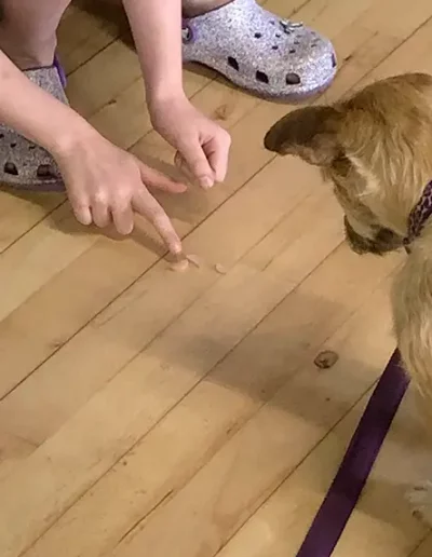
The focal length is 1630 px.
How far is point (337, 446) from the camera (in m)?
1.528
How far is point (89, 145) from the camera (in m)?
1.602
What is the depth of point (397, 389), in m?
1.546
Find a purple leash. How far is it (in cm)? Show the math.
Location: (358, 462)
Edge pixels: (314, 555), (399, 354)
Apparent span = √((399 − 314)² + (555 − 354)²) = 218 px
Actual span ≈ 20.0 cm
Distance from the camera = focal length × actual span ÷ apparent span = 1630 × 20.0 ÷ 218 = 149.5 cm
